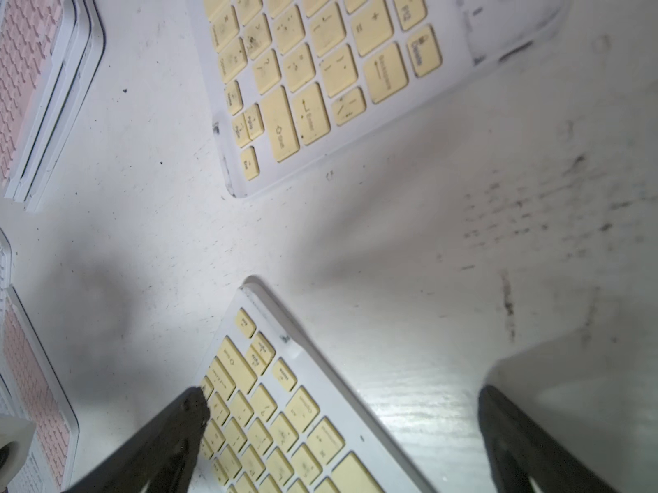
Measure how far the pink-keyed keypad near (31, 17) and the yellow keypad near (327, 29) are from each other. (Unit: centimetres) 30.6 cm.
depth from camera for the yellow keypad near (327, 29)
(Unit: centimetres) 11.5 cm.
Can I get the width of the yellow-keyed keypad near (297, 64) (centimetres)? 1.5 cm.
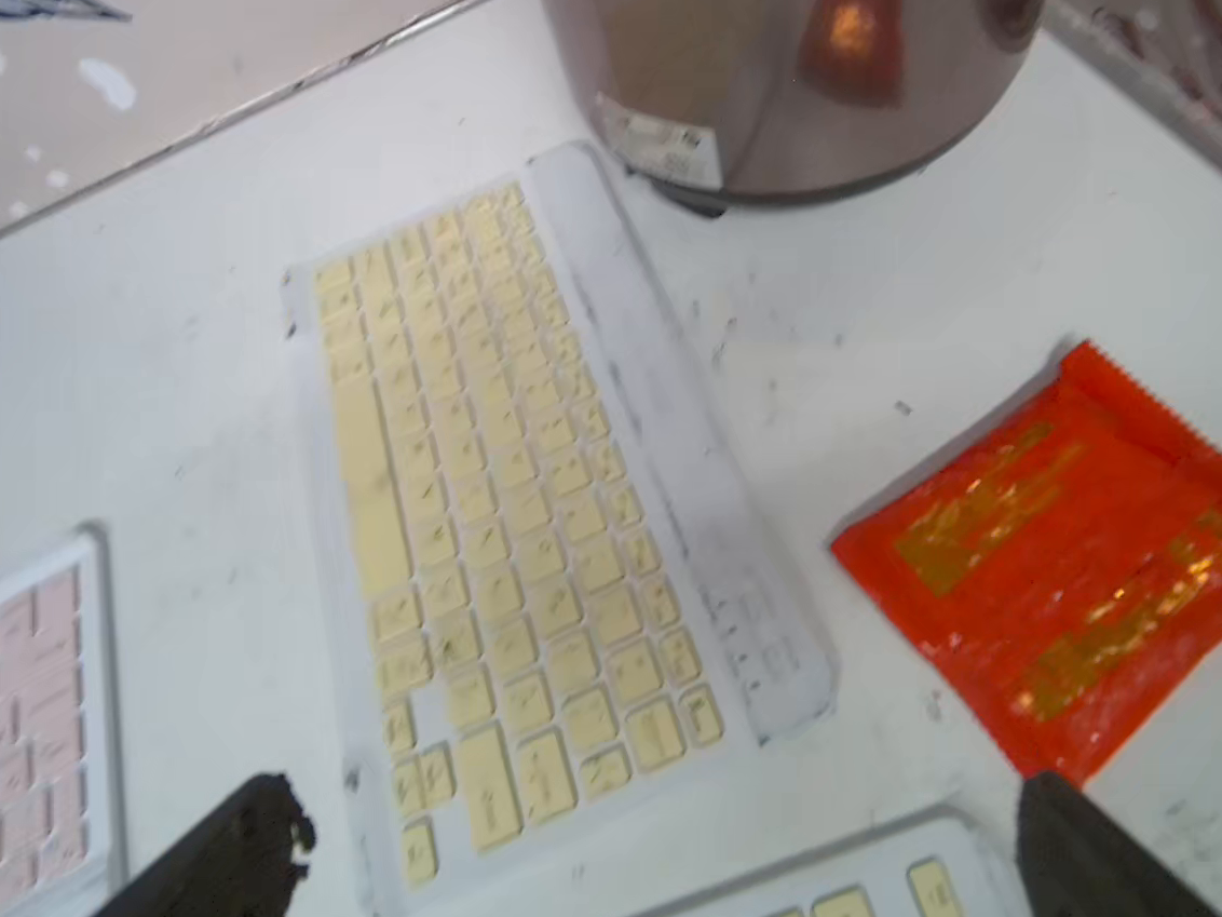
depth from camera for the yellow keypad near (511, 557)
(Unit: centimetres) 25.1 cm.
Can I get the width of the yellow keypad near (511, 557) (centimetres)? 10.2 cm.
